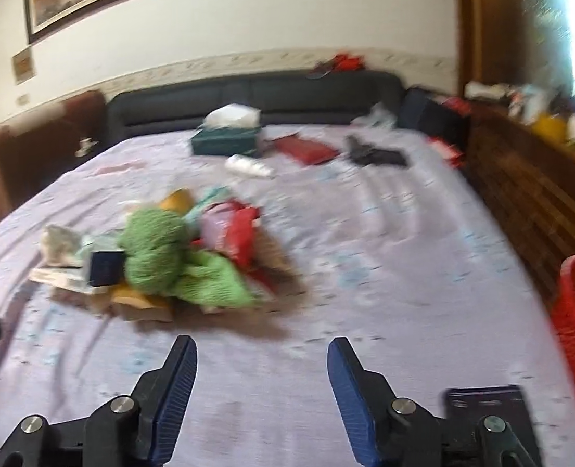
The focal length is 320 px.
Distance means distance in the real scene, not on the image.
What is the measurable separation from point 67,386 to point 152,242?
14.4cm

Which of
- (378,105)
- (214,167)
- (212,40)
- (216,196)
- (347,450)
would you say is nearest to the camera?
(347,450)

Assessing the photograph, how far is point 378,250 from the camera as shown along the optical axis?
34.5 cm

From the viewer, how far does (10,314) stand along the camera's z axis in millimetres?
252

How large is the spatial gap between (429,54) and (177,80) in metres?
1.542

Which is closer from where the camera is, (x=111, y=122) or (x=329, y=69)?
(x=329, y=69)

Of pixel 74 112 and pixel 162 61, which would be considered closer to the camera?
pixel 74 112

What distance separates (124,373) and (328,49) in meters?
1.863

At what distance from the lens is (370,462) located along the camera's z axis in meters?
0.061

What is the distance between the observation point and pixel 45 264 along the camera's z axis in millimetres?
337

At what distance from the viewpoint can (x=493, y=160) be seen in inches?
38.50

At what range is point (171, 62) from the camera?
174.3 centimetres

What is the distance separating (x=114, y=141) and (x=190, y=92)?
0.573 m

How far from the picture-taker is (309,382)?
213 mm

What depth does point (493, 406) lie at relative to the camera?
169mm

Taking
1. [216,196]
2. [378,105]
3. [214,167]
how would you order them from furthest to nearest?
[378,105]
[214,167]
[216,196]

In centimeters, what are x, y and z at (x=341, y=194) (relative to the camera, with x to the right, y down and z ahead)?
(8.0, -5.8, 46.7)

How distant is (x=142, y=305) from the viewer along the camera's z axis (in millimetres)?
244

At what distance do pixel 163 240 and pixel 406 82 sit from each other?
1.838 metres

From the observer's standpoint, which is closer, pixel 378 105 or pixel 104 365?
pixel 104 365

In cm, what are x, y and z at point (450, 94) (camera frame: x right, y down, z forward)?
(95.9, -82.2, 156.4)

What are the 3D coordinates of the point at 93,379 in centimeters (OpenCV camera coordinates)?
(-15.7, 11.7, 20.5)

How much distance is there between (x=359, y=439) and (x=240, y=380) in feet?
0.530
